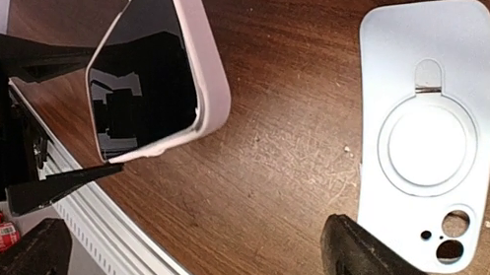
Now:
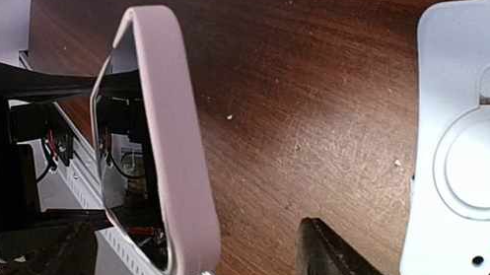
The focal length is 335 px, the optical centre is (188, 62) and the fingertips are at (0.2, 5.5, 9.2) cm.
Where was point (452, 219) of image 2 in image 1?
[399, 197]
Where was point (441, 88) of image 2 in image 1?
[382, 79]
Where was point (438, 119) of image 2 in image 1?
[380, 106]
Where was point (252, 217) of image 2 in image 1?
[218, 207]
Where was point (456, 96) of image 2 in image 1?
[396, 85]
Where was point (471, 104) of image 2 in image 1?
[409, 93]
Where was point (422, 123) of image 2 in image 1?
[366, 110]
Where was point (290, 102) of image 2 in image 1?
[250, 97]
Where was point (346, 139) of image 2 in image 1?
[301, 129]
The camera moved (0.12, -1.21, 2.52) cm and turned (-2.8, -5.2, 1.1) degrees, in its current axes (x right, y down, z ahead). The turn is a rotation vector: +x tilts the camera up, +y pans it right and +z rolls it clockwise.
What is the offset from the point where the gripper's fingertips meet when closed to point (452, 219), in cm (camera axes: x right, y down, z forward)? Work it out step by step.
In image 1: (399, 197)
Lens distortion: too large to triangulate
Estimated depth ≈ 11.5 cm
Right of the camera ≈ 12.8 cm
Down from the camera ≈ 7.6 cm
Offset = (right, down, depth) − fingertips = (12.8, 7.6, 11.5) − (0.2, 5.5, 9.2) = (12.6, 2.1, 2.3) cm
Would the fingertips close on that exact spot? no
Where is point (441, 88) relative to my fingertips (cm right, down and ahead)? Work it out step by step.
In image 1: (382, 79)
Lens distortion: too large to triangulate
Estimated depth ≈ 12.2 cm
Right of the camera ≈ 11.5 cm
Down from the camera ≈ 1.2 cm
Offset = (right, down, depth) − fingertips = (11.5, 1.2, 12.2) − (0.2, 5.5, 9.2) = (11.3, -4.3, 3.0) cm
Would the fingertips close on that exact spot? no
